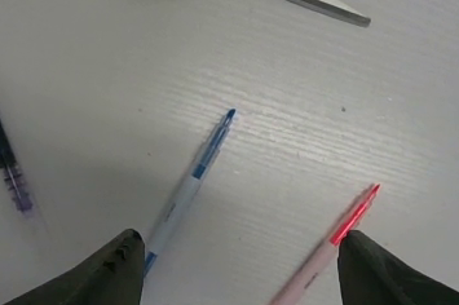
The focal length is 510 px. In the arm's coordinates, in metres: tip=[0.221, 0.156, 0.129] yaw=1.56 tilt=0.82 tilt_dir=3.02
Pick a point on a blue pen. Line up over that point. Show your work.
Blue pen: pixel (186, 190)
Where the gripper would land: (214, 196)
Offset right in the image ≈ -0.016 m
Offset up in the image ≈ 0.004 m
Image right, in the arm's axes = (cos(yaw), sin(yaw)) = (cos(1.56), sin(1.56)) = (0.011, 1.000)
Image up, in the arm's axes = (-sin(yaw), cos(yaw)) = (-1.000, 0.011)
Move = offset right · image right + offset up · image up = -0.016 · (0.011, 1.000) + 0.004 · (-1.000, 0.011) = (-0.004, -0.016) m
Goal = tip + move = (0.221, 0.156) + (-0.004, -0.016) = (0.217, 0.140) m
Length of the move = √((-0.004)² + (-0.016)²) = 0.016 m
Lined up before moving (within 0.02 m)? 0.016 < 0.02, so yes
